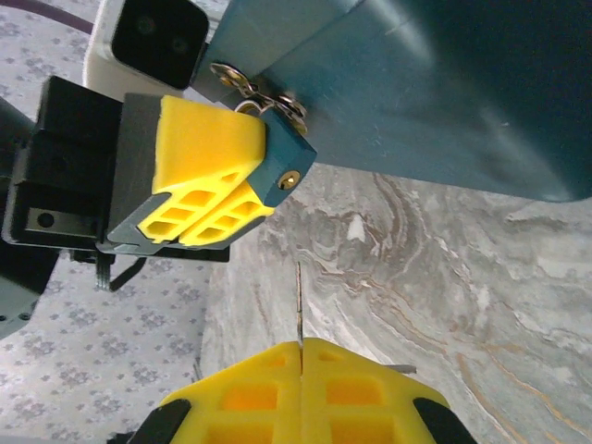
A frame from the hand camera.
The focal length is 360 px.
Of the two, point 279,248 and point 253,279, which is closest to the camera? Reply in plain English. Point 279,248 is nearer the lens.
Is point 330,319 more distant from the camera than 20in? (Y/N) N
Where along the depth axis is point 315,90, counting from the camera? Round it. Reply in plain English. Maybe 4in.
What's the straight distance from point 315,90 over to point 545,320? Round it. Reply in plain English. Somewhere around 4in.
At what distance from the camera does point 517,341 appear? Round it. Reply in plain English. About 5in from the camera.
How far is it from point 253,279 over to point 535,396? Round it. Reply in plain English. 14in
